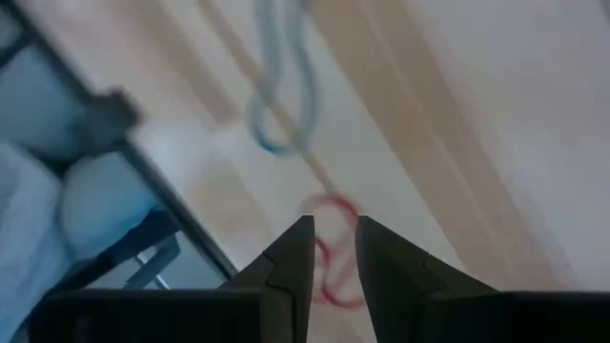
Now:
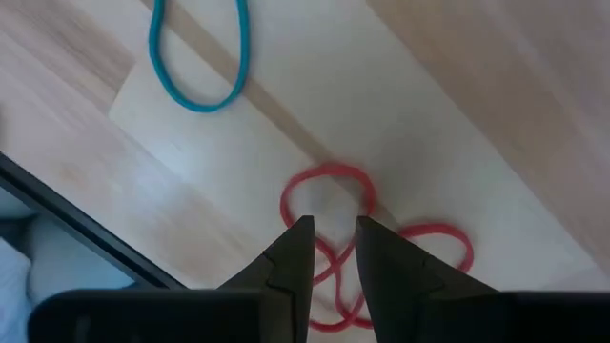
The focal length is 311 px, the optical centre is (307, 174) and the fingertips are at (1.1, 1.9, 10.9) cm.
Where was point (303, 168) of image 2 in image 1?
[318, 192]
